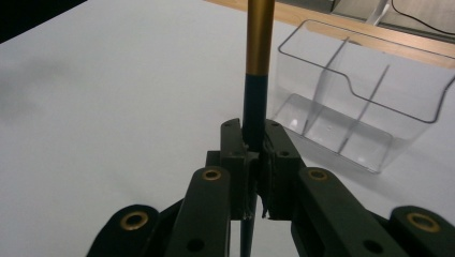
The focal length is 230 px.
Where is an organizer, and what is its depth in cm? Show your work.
Position in the image: (364, 85)
Endpoints: (341, 156), (373, 38)
Size in the image = sqrt((373 - 341)^2 + (156 - 38)^2) = 122 px
Real size ≈ 11.7 cm
Depth = focal length * real size / size in the image = 230 * 11.7 / 122 = 22.1 cm
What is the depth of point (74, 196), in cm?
24.8
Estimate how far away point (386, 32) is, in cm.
40.3
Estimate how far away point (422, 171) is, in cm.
23.1
